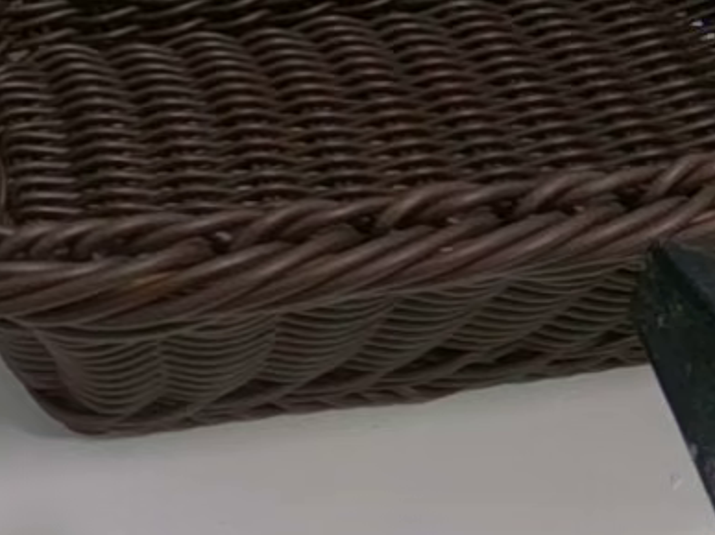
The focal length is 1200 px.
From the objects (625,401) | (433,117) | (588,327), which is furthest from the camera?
(433,117)

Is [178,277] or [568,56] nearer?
[178,277]

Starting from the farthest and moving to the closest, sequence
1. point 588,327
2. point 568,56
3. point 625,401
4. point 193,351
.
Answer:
point 568,56 > point 625,401 > point 588,327 > point 193,351

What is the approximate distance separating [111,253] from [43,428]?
10.3cm

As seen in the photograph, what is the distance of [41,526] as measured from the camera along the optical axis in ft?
0.84

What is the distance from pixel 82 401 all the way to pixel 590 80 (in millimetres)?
185

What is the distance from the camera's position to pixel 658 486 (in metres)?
0.29

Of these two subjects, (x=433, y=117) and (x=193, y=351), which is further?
(x=433, y=117)

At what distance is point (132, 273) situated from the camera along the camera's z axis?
0.591ft

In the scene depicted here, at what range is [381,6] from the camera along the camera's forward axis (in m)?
0.38

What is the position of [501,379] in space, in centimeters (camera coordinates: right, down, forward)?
(3.2, 2.7, 29.7)

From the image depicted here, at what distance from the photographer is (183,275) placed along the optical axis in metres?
0.18

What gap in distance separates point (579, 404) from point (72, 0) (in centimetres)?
17.8

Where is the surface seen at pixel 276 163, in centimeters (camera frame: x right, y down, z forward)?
(-2.3, -2.8, 32.4)

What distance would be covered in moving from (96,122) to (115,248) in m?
0.15

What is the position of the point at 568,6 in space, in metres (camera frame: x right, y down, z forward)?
(0.061, -0.079, 0.387)

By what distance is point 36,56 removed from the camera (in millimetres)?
337

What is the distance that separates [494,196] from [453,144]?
138 millimetres

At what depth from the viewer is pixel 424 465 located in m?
0.28

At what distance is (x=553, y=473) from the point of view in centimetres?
28.9

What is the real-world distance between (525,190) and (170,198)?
0.13 metres

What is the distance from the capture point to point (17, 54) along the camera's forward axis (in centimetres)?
33.9

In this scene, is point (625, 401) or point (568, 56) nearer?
point (625, 401)
